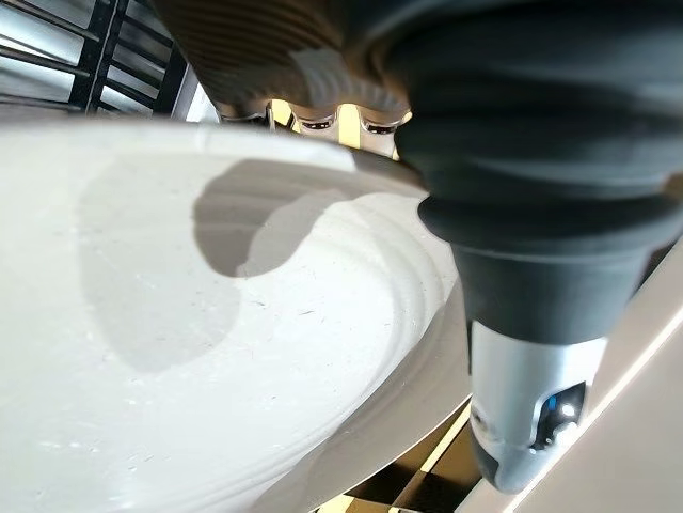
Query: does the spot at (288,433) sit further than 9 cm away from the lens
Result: yes
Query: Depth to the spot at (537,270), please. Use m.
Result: Depth: 0.061 m.
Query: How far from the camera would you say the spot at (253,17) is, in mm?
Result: Around 69 mm.
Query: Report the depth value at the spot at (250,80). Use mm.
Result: It's 88 mm away.
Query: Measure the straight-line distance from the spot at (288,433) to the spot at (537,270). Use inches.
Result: 7.2 in or so.
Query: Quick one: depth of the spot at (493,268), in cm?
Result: It's 6.6 cm away.
